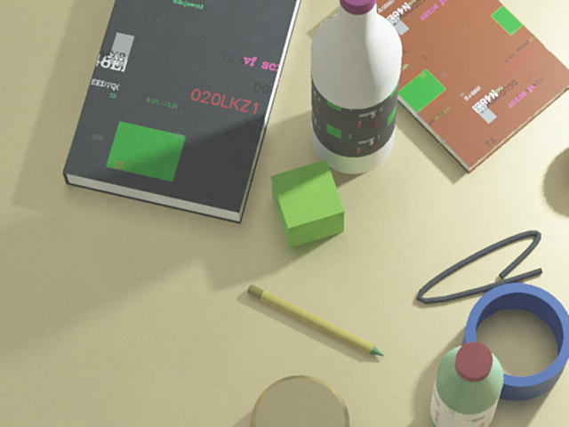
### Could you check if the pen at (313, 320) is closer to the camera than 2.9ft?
No

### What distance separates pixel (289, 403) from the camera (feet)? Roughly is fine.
6ft

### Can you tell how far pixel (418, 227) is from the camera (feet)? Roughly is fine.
6ft

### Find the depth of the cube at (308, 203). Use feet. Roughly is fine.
6ft

